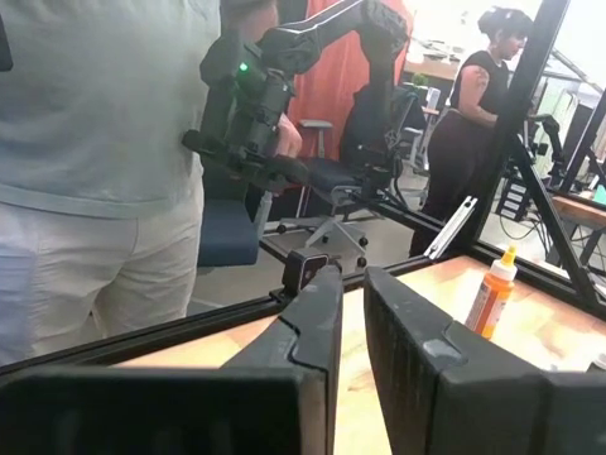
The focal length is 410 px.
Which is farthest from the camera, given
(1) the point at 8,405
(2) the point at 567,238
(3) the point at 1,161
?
(2) the point at 567,238

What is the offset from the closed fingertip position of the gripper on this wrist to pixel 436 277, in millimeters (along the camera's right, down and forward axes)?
(212, 65, 577)

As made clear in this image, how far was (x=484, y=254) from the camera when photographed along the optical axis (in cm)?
82.2

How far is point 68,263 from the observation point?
0.479m

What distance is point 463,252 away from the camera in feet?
2.761

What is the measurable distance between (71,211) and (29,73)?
14.7 cm

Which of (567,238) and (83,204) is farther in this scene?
(567,238)

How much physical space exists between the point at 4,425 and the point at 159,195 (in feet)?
1.717

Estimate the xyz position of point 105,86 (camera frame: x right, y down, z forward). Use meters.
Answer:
(-0.203, -0.145, 0.424)

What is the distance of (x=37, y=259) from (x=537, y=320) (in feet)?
2.201

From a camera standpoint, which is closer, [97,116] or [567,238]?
[97,116]

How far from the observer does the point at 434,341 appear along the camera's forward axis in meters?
0.067

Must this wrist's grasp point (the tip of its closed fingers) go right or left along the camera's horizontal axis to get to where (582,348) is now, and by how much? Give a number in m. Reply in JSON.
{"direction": "right", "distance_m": 0.372}

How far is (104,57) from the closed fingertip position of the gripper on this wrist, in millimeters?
415

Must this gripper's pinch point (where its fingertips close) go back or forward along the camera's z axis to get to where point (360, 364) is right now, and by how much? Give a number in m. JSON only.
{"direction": "forward", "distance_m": 0.300}

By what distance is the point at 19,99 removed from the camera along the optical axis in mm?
392

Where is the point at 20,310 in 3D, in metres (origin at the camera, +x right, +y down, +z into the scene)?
(-0.321, 0.094, 0.468)

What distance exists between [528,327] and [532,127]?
42.0 cm

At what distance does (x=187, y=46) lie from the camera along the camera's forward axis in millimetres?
473

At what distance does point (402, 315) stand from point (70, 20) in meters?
0.438

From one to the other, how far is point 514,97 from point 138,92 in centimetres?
64.5

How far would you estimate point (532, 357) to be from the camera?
1.624ft

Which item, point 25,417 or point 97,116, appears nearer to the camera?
point 25,417

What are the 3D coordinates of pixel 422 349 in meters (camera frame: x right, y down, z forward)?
(0.020, 0.020, 0.067)

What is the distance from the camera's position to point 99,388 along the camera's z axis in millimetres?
34

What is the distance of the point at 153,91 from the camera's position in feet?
1.517

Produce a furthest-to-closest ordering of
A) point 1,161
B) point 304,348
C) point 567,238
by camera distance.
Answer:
point 567,238 > point 1,161 > point 304,348
